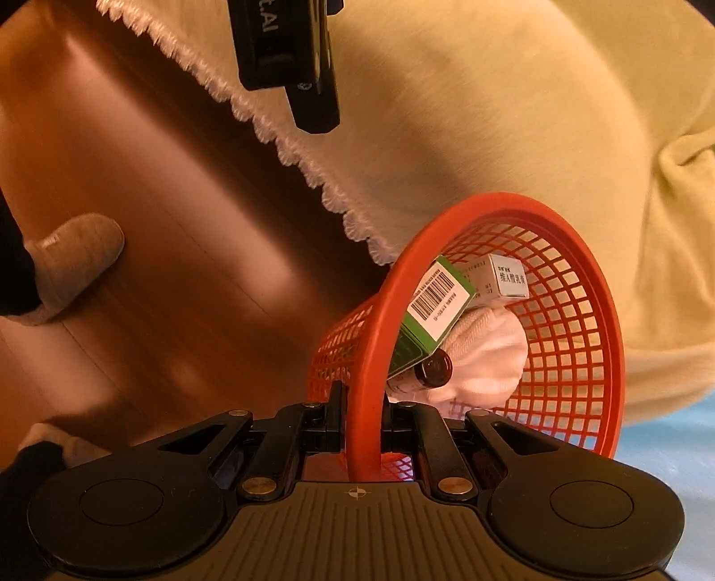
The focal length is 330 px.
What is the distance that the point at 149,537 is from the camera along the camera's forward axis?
0.111ft

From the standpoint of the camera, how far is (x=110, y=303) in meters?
0.490

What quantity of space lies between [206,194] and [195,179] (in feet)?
0.138

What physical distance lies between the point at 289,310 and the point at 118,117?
0.606 meters

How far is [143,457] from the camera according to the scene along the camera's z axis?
51 millimetres

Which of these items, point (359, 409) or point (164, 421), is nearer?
point (359, 409)

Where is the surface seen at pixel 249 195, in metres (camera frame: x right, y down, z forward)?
(-0.224, -0.203, 0.577)

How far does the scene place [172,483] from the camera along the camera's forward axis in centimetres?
4.7

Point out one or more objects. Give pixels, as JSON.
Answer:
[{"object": "white box", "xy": [505, 277]}, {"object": "barcode", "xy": [435, 304]}, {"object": "dark brown bottle", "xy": [433, 368]}, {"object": "white cloth", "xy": [486, 352]}]

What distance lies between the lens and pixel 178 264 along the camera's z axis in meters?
0.536

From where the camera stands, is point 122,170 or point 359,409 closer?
point 359,409

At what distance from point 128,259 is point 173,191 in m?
0.160

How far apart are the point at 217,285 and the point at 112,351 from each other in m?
0.261

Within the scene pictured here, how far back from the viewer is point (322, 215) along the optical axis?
0.614 metres

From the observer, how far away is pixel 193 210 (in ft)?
1.781

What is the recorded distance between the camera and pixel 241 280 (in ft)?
1.868

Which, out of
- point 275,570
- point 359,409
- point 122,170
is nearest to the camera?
point 275,570

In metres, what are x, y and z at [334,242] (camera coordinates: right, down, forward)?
(-0.061, -0.113, 0.618)
